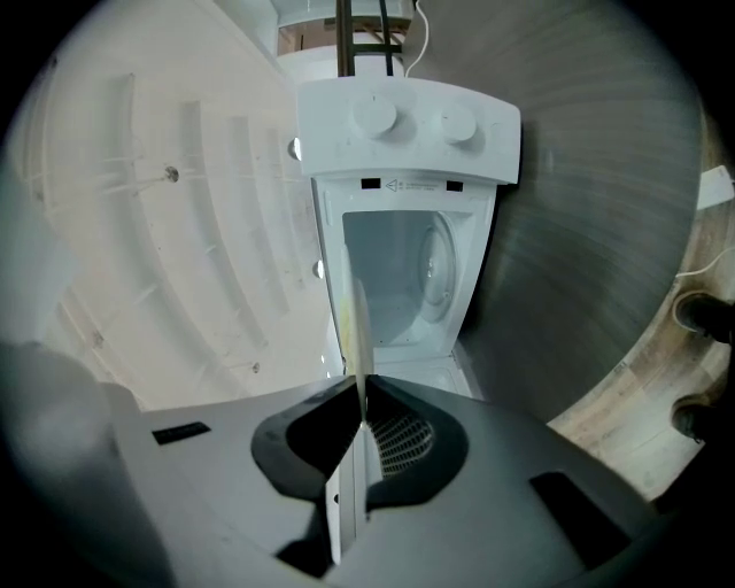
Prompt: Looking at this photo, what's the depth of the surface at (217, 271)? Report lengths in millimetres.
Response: Approximately 2787 mm.

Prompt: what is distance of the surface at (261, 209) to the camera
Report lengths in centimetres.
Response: 393.5 cm.

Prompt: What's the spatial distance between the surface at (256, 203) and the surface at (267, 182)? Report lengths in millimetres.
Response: Around 842 mm, point to point.

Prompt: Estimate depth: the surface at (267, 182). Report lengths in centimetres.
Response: It's 396.5 cm away.

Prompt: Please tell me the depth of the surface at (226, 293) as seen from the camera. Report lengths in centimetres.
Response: Maybe 301.5 cm.

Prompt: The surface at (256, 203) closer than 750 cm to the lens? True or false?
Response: True.

